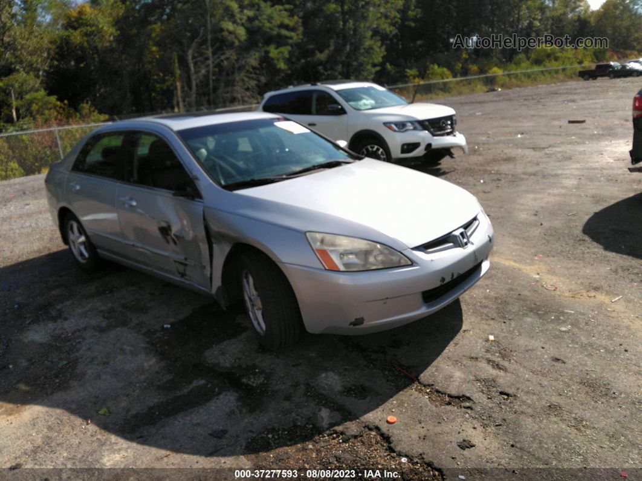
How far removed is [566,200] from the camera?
7785mm

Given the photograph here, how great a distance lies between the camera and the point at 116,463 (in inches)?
127

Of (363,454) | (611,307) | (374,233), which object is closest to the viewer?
(363,454)

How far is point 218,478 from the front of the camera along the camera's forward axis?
302cm

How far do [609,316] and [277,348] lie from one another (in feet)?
8.33

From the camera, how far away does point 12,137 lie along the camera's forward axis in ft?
51.2

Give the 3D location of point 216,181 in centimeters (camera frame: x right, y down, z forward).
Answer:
(-83, -47, 457)

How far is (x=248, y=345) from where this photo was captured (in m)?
4.43

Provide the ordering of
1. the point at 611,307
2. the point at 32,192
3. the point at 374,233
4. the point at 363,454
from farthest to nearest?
the point at 32,192 > the point at 611,307 > the point at 374,233 > the point at 363,454

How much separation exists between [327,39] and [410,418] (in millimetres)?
47159

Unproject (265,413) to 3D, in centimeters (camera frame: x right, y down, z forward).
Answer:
(-34, 106, 354)

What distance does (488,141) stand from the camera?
45.2ft

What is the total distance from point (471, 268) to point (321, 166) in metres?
1.65

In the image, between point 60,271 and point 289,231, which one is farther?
point 60,271

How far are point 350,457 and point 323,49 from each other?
4749 centimetres

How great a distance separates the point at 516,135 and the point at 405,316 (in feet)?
38.4

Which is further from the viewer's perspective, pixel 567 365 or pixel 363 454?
pixel 567 365

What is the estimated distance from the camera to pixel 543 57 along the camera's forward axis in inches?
1891

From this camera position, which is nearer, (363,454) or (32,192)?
(363,454)

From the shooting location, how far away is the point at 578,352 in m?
3.91

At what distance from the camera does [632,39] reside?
67.2 meters

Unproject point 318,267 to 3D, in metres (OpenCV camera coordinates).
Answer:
(-0.01, 0.17, 3.70)

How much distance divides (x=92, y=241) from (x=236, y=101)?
36.1 metres
